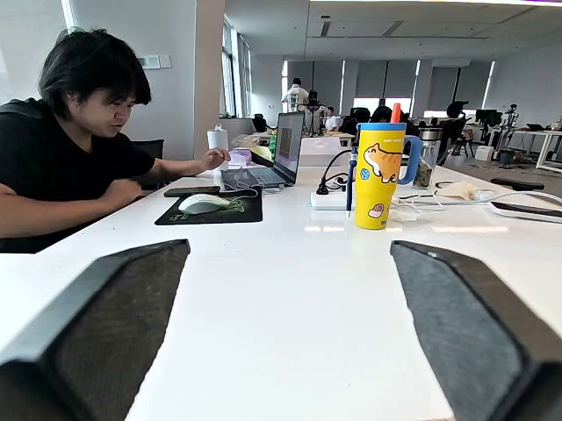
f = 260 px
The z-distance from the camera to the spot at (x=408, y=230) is 54.7cm.
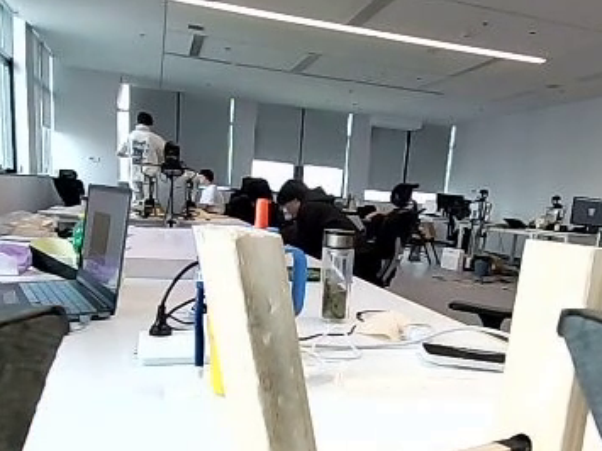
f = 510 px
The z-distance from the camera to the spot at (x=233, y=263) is 15.0cm.
